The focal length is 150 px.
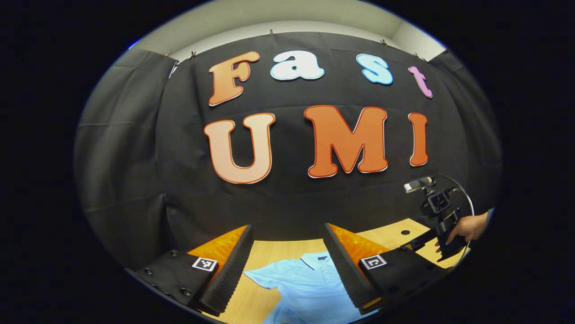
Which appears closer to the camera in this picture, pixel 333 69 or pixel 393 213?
pixel 333 69

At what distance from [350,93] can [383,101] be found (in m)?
0.17

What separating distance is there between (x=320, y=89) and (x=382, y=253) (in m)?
0.61

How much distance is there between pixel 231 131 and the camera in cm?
56.9

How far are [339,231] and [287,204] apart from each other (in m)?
0.50

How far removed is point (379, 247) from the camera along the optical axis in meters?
0.08

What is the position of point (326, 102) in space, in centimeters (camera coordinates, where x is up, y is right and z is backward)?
(28.2, 16.1, -51.2)

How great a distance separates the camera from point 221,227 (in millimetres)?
662

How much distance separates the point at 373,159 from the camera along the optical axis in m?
0.53

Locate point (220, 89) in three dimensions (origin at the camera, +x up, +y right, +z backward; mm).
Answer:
(398, -307, -531)

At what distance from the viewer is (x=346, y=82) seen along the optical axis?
19.07 inches

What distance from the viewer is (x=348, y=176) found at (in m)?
0.56

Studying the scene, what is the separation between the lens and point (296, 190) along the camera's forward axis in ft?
1.94

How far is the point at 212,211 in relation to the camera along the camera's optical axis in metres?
0.64

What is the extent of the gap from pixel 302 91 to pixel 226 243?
1.964 ft

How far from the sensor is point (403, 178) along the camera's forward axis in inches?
20.89

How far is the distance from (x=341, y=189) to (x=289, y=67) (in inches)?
25.12

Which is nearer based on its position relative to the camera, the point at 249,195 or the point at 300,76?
the point at 300,76

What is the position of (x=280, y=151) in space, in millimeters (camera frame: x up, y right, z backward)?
(58, -27, -567)

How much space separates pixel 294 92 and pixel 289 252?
79.8cm

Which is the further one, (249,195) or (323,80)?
(249,195)
